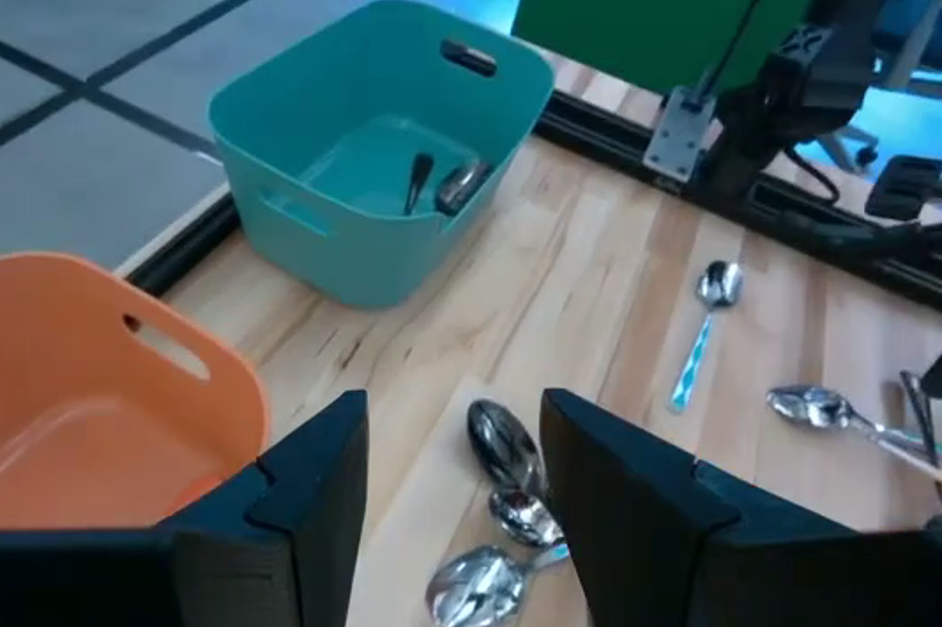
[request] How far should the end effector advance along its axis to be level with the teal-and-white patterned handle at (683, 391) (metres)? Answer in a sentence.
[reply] In the pointing direction, the distance still to close between the jaws and the teal-and-white patterned handle at (683, 391) is 0.305 m.
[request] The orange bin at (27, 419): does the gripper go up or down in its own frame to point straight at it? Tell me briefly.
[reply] It's down.
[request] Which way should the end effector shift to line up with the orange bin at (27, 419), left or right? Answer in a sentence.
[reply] To line up with the orange bin at (27, 419), the gripper must shift left.
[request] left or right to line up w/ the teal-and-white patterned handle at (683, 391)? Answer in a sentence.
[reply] Relative to the gripper, the teal-and-white patterned handle at (683, 391) is on the right.
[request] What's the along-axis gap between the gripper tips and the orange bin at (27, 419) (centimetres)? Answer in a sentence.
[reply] In the pointing direction, the distance still to close between the jaws and the orange bin at (27, 419) is 20.5 cm.
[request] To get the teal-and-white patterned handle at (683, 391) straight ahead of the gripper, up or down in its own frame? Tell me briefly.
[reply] Move down.
